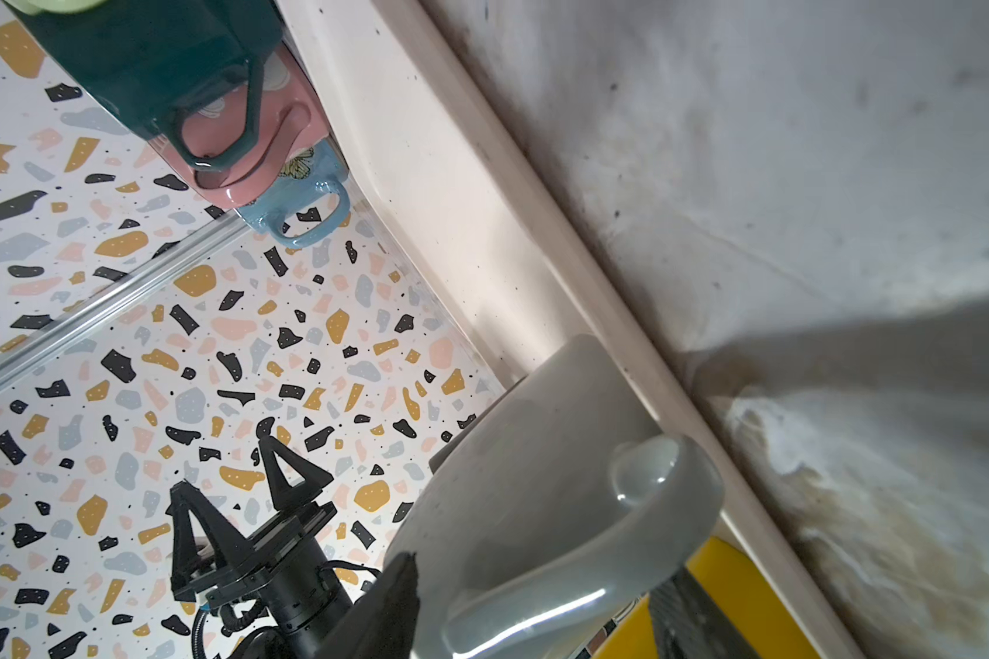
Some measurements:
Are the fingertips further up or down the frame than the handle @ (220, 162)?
down
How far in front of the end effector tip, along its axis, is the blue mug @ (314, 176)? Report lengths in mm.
379 mm
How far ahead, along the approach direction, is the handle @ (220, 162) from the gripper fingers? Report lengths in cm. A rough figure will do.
22 cm
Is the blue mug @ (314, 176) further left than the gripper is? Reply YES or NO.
YES
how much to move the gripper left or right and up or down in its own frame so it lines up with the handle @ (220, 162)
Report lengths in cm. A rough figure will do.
left by 20 cm, then up by 7 cm
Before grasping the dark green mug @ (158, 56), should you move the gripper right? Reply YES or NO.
NO
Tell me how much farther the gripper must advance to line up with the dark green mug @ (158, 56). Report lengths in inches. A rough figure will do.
8 in
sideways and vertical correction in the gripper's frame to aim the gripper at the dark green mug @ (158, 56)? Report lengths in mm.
left by 207 mm, then up by 124 mm
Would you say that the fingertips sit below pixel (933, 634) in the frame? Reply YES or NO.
NO
